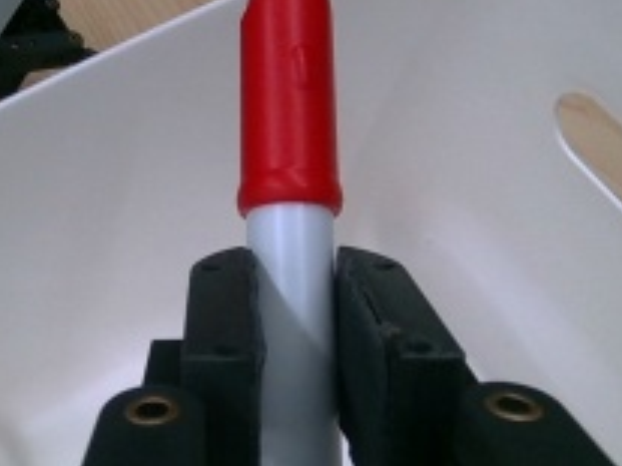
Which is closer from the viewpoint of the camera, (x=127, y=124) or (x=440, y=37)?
(x=127, y=124)

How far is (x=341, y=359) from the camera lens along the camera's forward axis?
0.094 m

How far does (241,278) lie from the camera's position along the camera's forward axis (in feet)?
0.297

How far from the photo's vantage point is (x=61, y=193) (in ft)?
0.638

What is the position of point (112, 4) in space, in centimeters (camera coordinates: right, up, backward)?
(-12.3, 14.1, -39.6)

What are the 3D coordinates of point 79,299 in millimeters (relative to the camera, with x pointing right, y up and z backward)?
(-86, -25, -235)

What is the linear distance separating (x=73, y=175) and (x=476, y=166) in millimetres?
140

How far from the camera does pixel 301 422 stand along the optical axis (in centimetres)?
9.0

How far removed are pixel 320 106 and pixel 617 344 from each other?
162 mm

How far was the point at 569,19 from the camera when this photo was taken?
0.185 meters

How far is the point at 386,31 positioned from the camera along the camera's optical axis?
20.9 cm

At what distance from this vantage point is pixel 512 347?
260 millimetres

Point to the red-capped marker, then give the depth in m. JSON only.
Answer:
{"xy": [289, 121], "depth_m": 0.106}

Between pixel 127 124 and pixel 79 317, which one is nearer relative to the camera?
pixel 127 124

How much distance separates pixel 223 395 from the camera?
0.234ft

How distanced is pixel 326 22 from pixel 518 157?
12.6cm

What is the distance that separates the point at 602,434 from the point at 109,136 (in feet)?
0.645

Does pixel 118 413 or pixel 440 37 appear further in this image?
pixel 440 37
